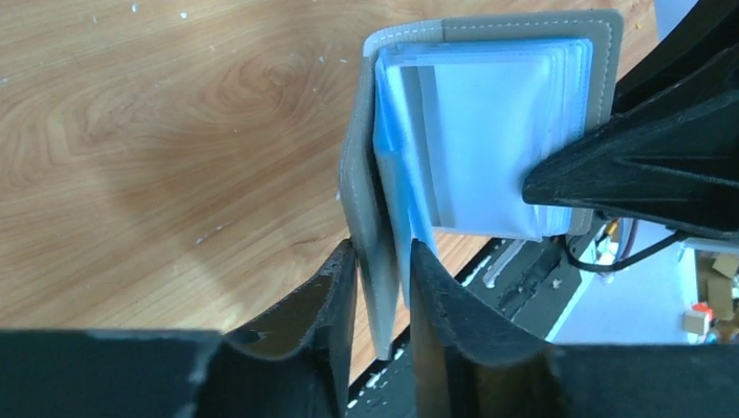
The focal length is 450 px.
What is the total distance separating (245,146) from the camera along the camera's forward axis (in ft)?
0.671

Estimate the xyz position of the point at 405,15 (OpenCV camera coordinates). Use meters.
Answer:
(0.021, -0.115, 0.263)

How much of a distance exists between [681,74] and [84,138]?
214 mm

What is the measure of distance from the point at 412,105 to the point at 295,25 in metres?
0.090

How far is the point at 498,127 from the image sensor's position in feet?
0.531

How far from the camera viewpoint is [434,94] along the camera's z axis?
0.158 meters

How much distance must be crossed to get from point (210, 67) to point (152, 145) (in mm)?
41

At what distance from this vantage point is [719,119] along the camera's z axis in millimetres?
142

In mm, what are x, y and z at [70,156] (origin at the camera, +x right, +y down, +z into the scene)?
(-105, -18, 161)

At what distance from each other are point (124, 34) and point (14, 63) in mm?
36

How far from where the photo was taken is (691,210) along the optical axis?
6.49 inches

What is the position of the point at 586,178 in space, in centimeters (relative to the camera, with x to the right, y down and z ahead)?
(8.0, -1.1, 16.3)

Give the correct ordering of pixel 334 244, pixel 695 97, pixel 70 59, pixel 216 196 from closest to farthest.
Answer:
pixel 695 97 → pixel 70 59 → pixel 216 196 → pixel 334 244

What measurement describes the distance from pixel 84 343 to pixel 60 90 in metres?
0.158

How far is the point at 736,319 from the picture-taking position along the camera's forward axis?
3781 mm

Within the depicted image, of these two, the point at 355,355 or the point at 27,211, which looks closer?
the point at 27,211

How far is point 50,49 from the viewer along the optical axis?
6.10 inches

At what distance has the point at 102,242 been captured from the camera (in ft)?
0.557

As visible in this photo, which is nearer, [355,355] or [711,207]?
[711,207]

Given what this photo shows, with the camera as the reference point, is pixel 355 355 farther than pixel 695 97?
Yes

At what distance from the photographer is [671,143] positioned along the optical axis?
0.495ft

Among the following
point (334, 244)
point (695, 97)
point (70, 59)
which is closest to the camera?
point (695, 97)
